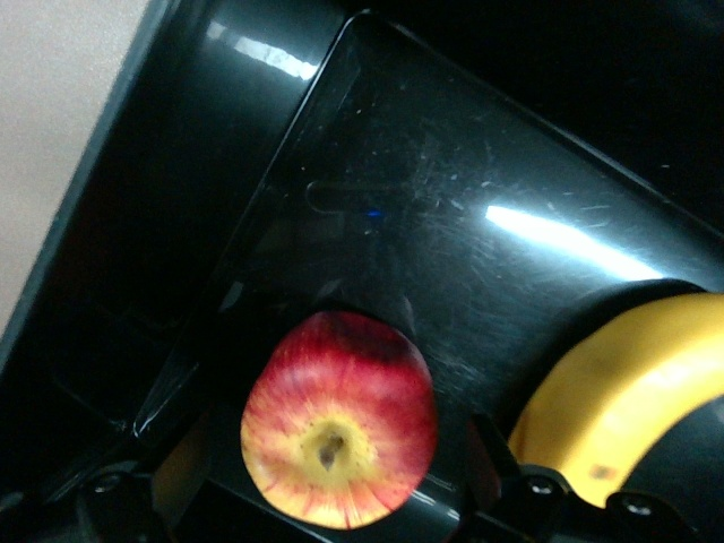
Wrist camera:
Question: Check whether the glossy black tray floor at (453, 204) lies at a greater depth than the banana at (622, 396).
Options: No | Yes
Answer: Yes

Question: From the camera, how far is pixel (330, 279)?
Options: 7.5 inches | 3.6 inches
Answer: 7.5 inches

Question: What is the direct line distance between the banana at (622, 396) and the glossy black tray floor at (453, 204)?
Options: 7.4 inches | 1.0 inches | 2.0 inches | 3.8 inches
Answer: 3.8 inches

Question: Using depth, how far is pixel (143, 247) from pixel (345, 234)?
Options: 2.3 inches | 3.4 inches
Answer: 3.4 inches

Question: Need depth of pixel (492, 128) from the camera.
Options: 11.7 inches | 4.2 inches | 7.0 inches | 19.7 inches
Answer: 7.0 inches

Question: What's the camera depth reading for pixel (345, 234)?
Options: 15.0 inches | 3.6 inches | 30.5 inches | 7.4 inches
Answer: 7.4 inches

